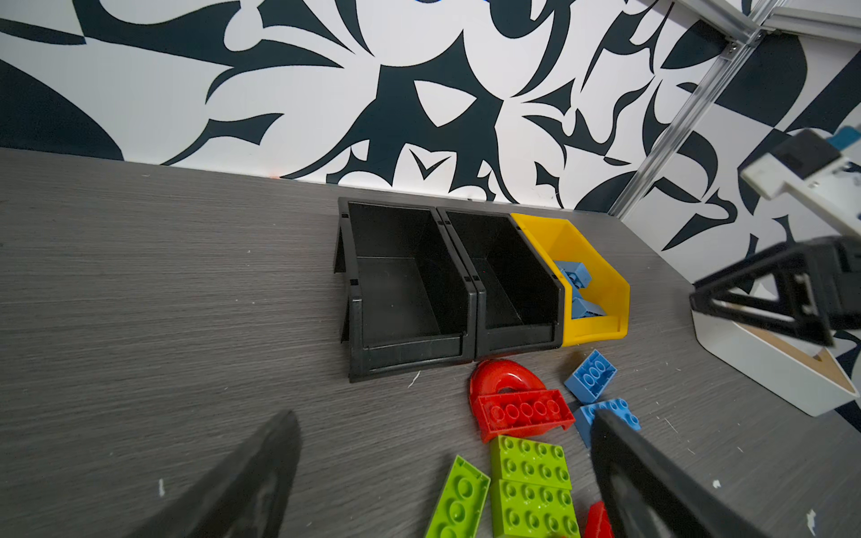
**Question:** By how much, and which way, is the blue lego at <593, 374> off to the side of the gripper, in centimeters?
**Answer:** right: 18.1 cm

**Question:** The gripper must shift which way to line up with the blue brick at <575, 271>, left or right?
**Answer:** right

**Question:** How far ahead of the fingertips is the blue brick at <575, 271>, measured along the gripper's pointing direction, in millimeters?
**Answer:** ~304 mm

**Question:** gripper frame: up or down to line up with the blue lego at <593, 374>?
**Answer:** down

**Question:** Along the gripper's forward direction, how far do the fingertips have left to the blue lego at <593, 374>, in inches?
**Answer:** ~7.6 in

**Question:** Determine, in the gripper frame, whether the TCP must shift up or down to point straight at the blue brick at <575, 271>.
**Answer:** down

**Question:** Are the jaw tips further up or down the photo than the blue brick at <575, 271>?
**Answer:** down

